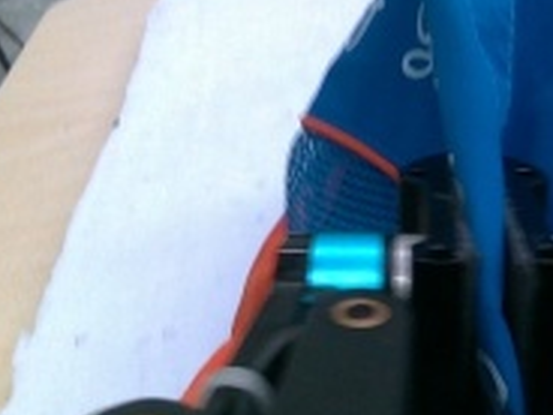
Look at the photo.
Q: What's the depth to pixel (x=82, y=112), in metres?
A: about 0.313 metres
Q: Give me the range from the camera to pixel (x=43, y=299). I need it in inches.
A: about 8.8 inches
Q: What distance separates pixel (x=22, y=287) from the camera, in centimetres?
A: about 23.5 centimetres
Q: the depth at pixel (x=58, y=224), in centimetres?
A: about 25.3 centimetres
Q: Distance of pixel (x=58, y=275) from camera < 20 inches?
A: yes
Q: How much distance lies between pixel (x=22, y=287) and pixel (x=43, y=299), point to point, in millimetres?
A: about 16 millimetres
